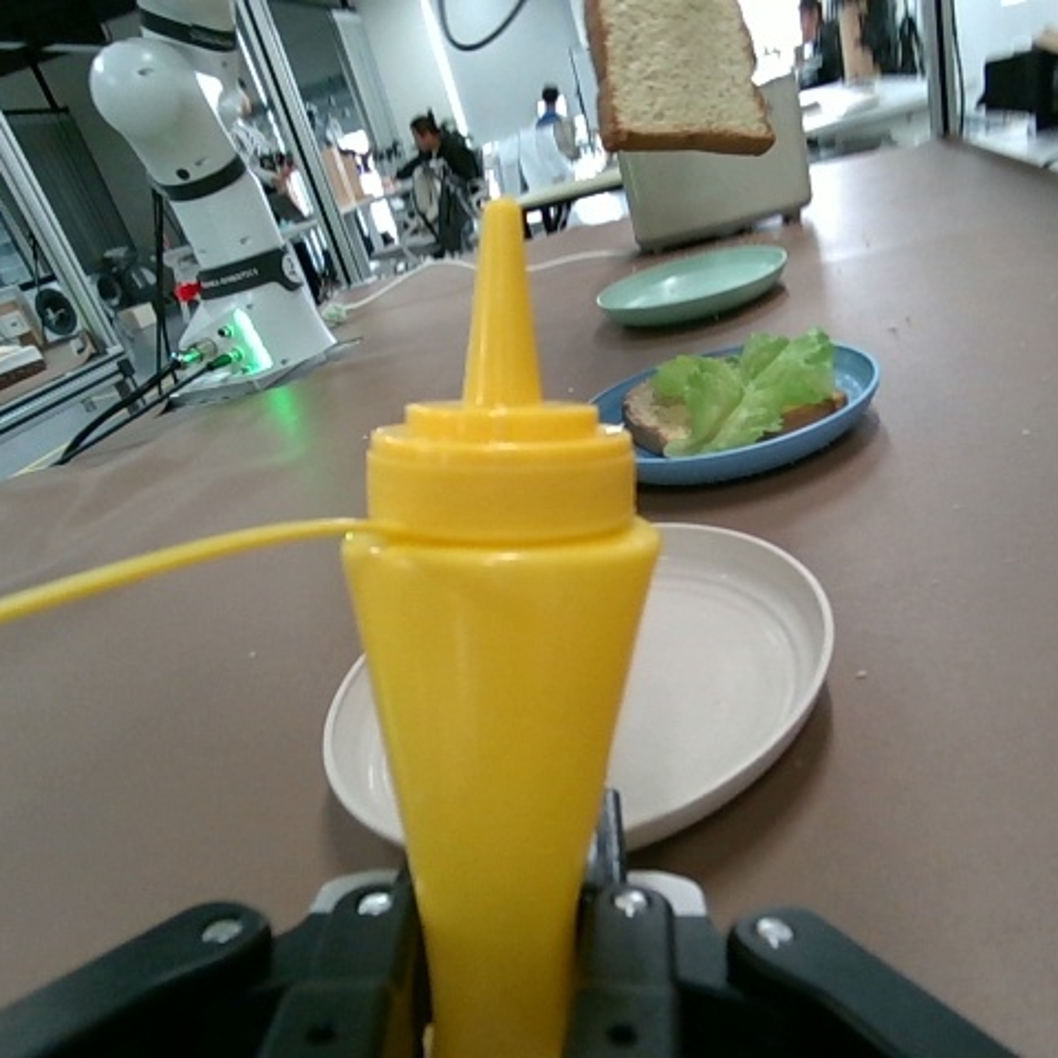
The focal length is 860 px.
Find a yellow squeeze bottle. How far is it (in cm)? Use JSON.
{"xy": [499, 600], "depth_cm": 10.2}
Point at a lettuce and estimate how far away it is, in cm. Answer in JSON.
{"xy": [739, 397], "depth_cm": 51.2}
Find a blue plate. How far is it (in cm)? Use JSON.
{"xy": [856, 369], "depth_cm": 53.6}
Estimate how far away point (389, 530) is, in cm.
10.7
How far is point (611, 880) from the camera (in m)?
0.125
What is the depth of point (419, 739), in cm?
11.1
